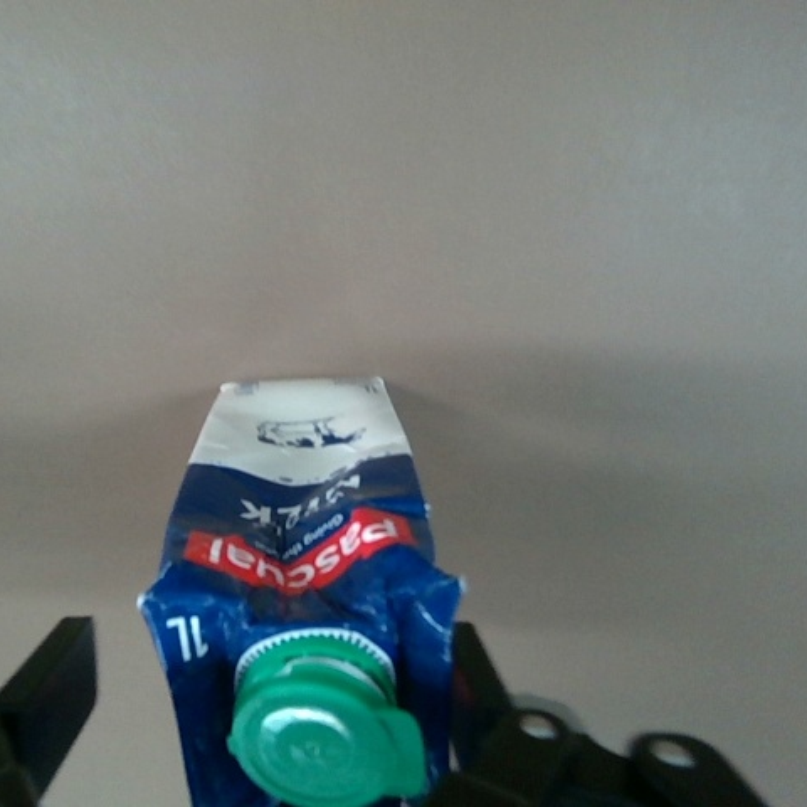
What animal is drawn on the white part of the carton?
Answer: The white part has a drawing of a cow on it.
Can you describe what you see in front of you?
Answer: A blue and white Pascual milk carton with a green cap stands on a plain greyish surface, with parts of a black gripper at the bottom edges of the view.
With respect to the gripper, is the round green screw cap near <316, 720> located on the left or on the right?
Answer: Right.
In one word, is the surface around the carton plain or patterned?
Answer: Plain
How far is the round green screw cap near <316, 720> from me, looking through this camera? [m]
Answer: 0.111 metres.
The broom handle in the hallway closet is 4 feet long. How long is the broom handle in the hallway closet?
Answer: The broom handle is 4 feet long.
